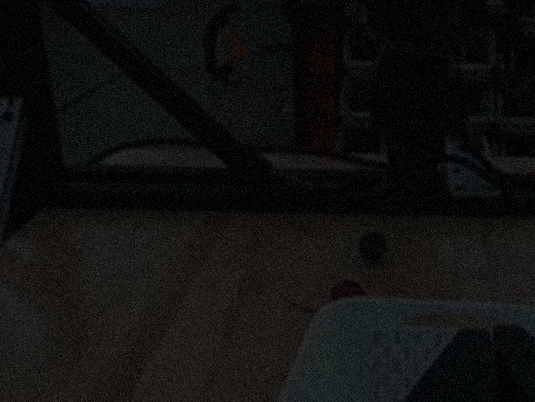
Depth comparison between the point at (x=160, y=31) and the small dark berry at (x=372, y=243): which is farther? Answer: the point at (x=160, y=31)
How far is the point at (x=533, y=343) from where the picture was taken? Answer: 0.09 metres
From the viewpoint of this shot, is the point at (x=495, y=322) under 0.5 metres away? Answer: yep
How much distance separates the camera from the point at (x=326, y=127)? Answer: 3.21 metres
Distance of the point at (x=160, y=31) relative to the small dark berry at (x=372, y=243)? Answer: 5.18 metres
